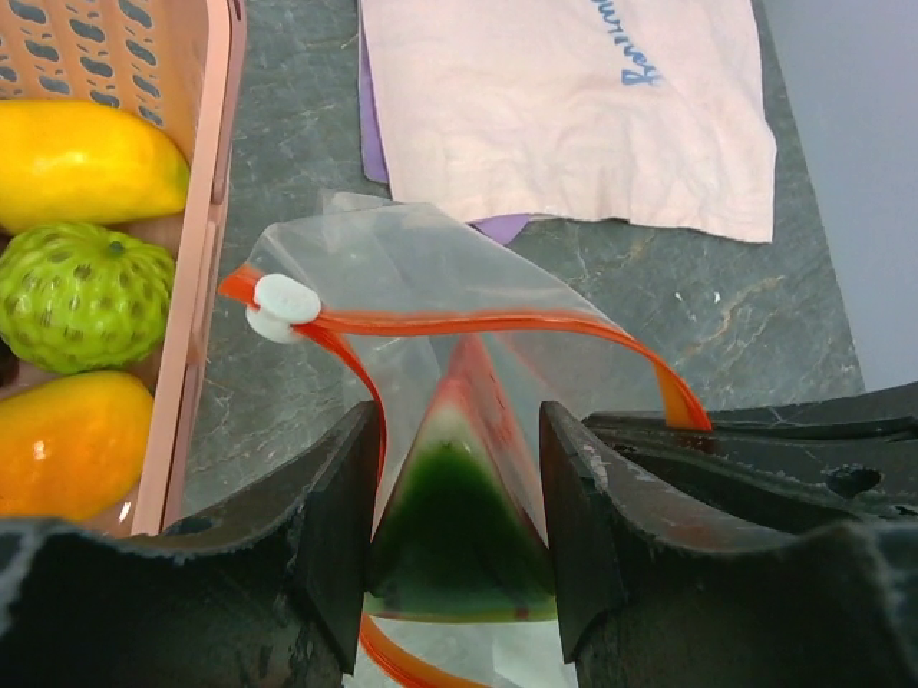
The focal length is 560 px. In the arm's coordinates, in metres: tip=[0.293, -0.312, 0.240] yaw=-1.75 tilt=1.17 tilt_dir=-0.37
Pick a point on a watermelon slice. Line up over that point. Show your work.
Watermelon slice: pixel (462, 553)
Spot straight below the gripper: (458, 415)
Error right in the image ≈ -0.003 m
Error up in the image ≈ -0.034 m
Image right, in the arm's axes = (cos(yaw), sin(yaw)) = (cos(-1.75), sin(-1.75)) = (-0.178, -0.984)
Image up, in the arm's axes = (-sin(yaw), cos(yaw)) = (0.984, -0.178)
Move = error right × image right + error up × image up = -0.003 × (-0.178, -0.984) + (-0.034) × (0.984, -0.178) = (-0.033, 0.009) m
Target = tip + move = (0.293, -0.312) + (-0.033, 0.009) = (0.260, -0.303) m
Distance to move = √((-0.033)² + 0.009²) = 0.034 m
Lined up before the move (within 0.02 m)? 0.034 ≥ 0.02, so no
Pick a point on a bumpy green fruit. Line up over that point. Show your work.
Bumpy green fruit: pixel (79, 294)
Spot straight below the gripper: (458, 415)
Error right in the image ≈ -0.119 m
Error up in the image ≈ 0.064 m
Image right, in the arm's axes = (cos(yaw), sin(yaw)) = (cos(-1.75), sin(-1.75)) = (-0.178, -0.984)
Image up, in the arm's axes = (-sin(yaw), cos(yaw)) = (0.984, -0.178)
Move = error right × image right + error up × image up = -0.119 × (-0.178, -0.984) + 0.064 × (0.984, -0.178) = (0.084, 0.106) m
Target = tip + move = (0.293, -0.312) + (0.084, 0.106) = (0.377, -0.206) m
Distance to move = √(0.084² + 0.106²) = 0.135 m
Lined up before the move (within 0.02 m)? 0.135 ≥ 0.02, so no
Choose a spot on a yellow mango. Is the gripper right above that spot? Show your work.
Yellow mango: pixel (79, 158)
Spot straight below the gripper: (458, 415)
Error right in the image ≈ -0.131 m
Error up in the image ≈ 0.135 m
Image right, in the arm's axes = (cos(yaw), sin(yaw)) = (cos(-1.75), sin(-1.75)) = (-0.178, -0.984)
Image up, in the arm's axes = (-sin(yaw), cos(yaw)) = (0.984, -0.178)
Move = error right × image right + error up × image up = -0.131 × (-0.178, -0.984) + 0.135 × (0.984, -0.178) = (0.156, 0.105) m
Target = tip + move = (0.293, -0.312) + (0.156, 0.105) = (0.449, -0.207) m
Distance to move = √(0.156² + 0.105²) = 0.188 m
Lined up (within 0.02 m)? 0.188 ≥ 0.02, so no
